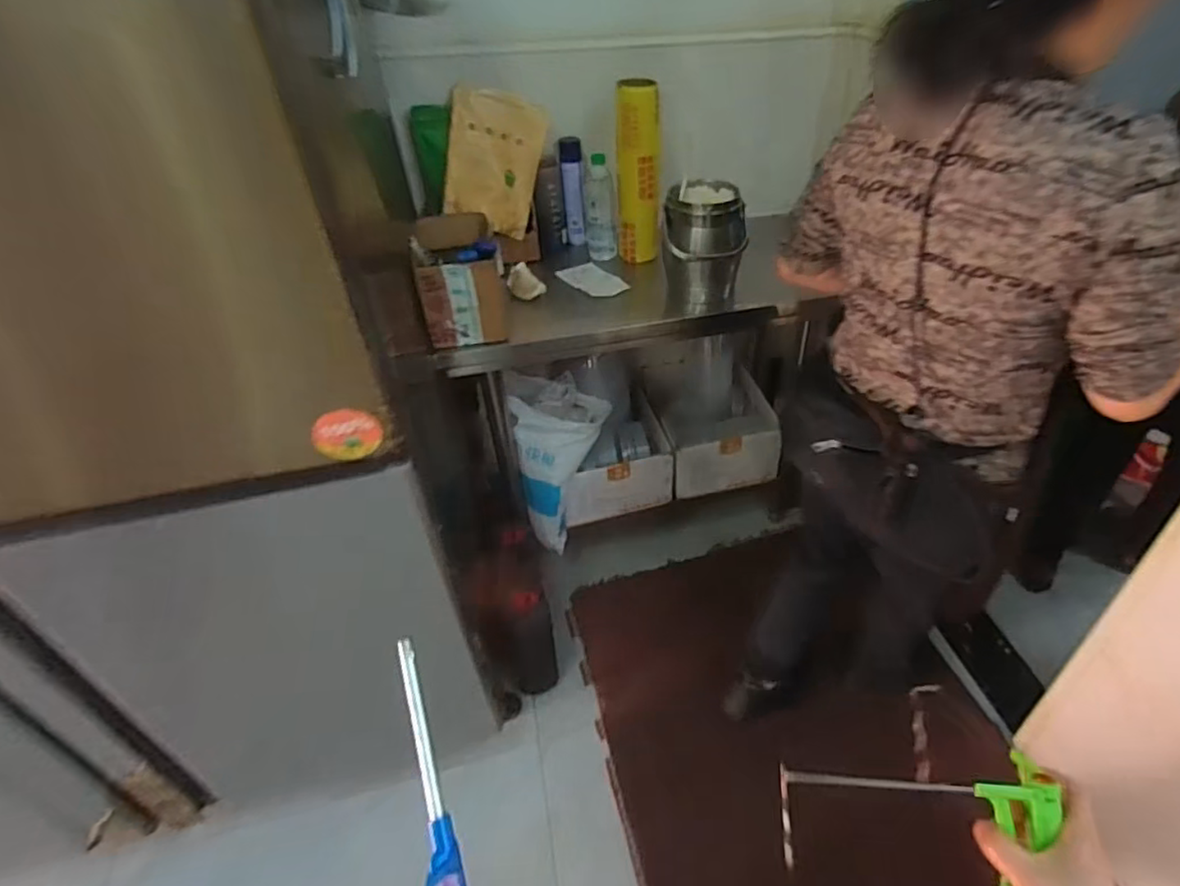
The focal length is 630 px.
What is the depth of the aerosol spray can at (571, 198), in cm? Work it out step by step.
Edges: (568, 136), (578, 246)
True size ≈ 25.3 cm
Size in pixels = √((578 - 568)² + (246 - 136)²) = 110 px
Depth = focal length × true size / size in pixels = 630 × 25.3 / 110 = 144.9 cm
